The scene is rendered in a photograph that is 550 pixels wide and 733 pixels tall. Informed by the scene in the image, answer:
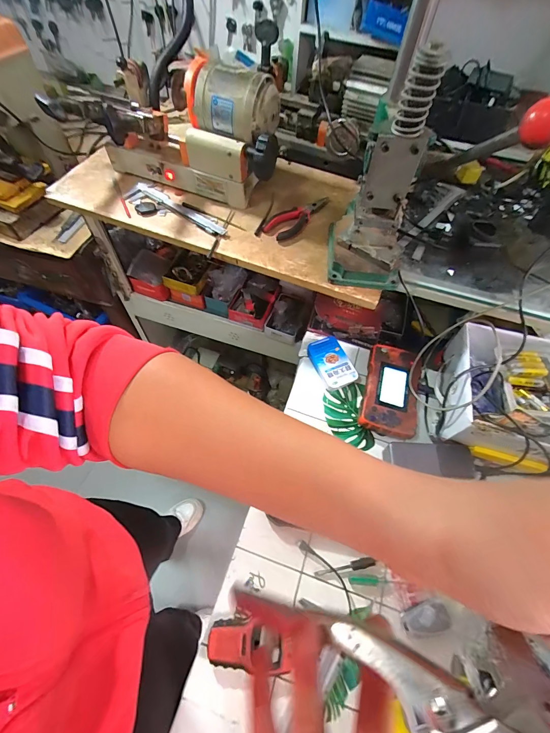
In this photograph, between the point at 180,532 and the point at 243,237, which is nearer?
the point at 243,237

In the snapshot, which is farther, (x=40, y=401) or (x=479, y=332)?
(x=479, y=332)

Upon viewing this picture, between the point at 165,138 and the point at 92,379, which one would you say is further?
the point at 165,138

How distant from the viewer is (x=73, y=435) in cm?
18.2

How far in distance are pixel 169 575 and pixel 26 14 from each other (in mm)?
1659

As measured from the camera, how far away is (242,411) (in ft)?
0.571

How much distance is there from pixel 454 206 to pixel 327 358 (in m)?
0.398

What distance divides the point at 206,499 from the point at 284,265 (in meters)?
0.937

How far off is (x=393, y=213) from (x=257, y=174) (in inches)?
10.30

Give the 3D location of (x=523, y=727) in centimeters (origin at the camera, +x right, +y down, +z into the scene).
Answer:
(8.2, 11.8, 10.8)

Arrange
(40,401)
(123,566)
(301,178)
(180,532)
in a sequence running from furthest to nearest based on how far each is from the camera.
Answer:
(180,532), (301,178), (123,566), (40,401)

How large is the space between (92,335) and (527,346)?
0.647 meters

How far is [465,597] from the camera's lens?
106mm

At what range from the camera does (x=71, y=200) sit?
2.009 feet

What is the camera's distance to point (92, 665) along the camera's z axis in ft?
0.828

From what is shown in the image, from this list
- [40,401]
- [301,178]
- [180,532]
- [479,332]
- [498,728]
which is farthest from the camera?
[180,532]

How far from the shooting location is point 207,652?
426mm

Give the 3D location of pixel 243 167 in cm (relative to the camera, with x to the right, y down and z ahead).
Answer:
(-5.5, -34.7, 57.3)

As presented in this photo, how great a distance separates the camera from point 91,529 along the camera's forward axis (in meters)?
0.312

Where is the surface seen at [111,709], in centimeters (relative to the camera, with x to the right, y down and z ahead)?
(-12.6, 26.5, 25.4)

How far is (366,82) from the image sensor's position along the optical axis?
612 millimetres

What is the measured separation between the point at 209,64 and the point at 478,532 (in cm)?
72.5

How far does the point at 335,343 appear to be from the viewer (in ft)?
2.134
